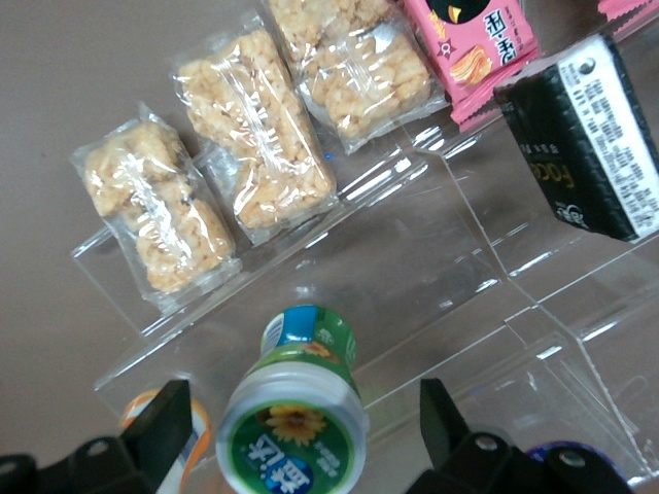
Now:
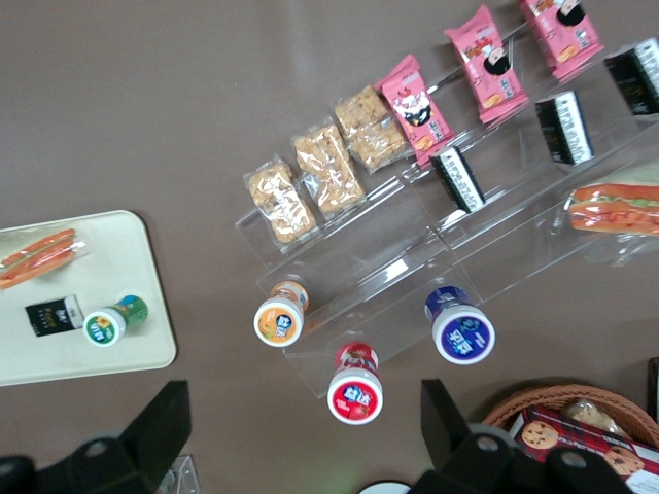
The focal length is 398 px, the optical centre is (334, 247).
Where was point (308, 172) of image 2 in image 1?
[213, 142]
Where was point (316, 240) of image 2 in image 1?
[235, 287]
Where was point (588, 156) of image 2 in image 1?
out of view
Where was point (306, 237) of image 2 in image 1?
[212, 280]
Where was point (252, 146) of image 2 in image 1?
[107, 93]
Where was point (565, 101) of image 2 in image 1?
out of view
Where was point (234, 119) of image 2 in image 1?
[64, 35]
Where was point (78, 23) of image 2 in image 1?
out of view
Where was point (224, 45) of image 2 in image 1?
out of view
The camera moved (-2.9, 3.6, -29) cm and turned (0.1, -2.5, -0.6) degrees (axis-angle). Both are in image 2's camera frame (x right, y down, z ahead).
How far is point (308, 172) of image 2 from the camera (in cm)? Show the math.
Match in image 1: (213, 142)
Lens distortion: small
With the camera's turn undone = (213, 142) rotated by (-0.1, 2.5, 0.6) degrees = (233, 143)
Parallax in x = 233 - 308 = -75 px
Pixels from centre = 233 - 334 = -101 px
Depth = (focal length * move right - pixels from centre * move ahead) / parallax = (398 * (-2.9) - (-101) * (-29)) / (-75) = (-1154.2 - 2929) / (-75) = -4083.2 / (-75) = 54.4 cm
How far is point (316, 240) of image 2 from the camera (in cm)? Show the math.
Match in image 1: (235, 287)
Lens distortion: small
With the camera's turn undone = (235, 287) rotated by (-0.1, 2.5, 0.6) degrees = (253, 286)
Parallax in x = 253 - 316 = -63 px
Pixels from centre = 253 - 334 = -81 px
Depth = (focal length * move right - pixels from centre * move ahead) / parallax = (398 * (-2.9) - (-81) * (-29)) / (-63) = (-1154.2 - 2349) / (-63) = -3503.2 / (-63) = 55.6 cm
